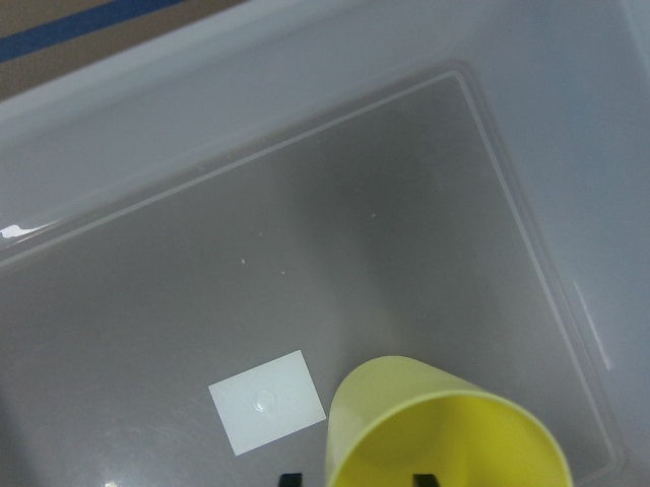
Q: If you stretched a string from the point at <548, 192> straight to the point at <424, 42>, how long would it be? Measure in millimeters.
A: 91
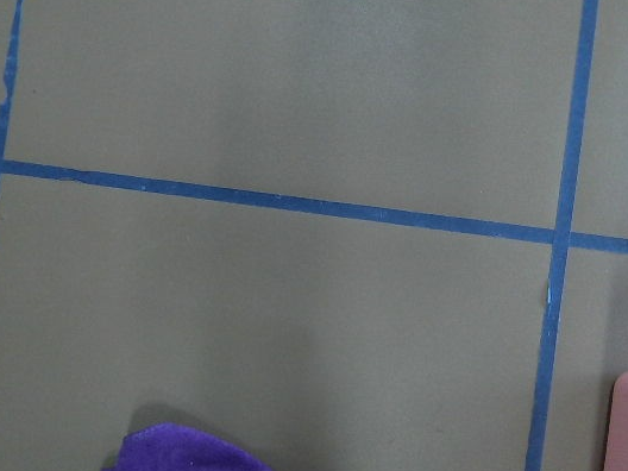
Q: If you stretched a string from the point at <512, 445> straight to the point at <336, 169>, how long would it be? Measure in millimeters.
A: 219
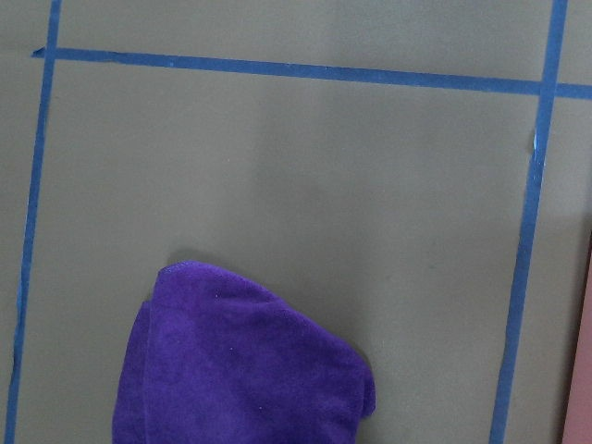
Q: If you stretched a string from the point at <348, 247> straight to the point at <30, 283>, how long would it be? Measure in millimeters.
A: 281
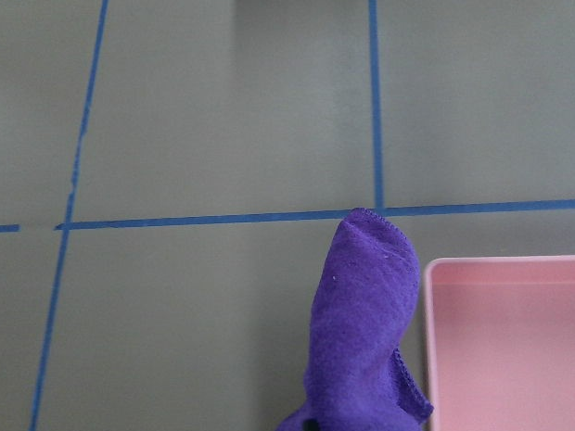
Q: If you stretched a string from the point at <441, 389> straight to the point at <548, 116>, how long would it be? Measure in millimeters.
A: 327
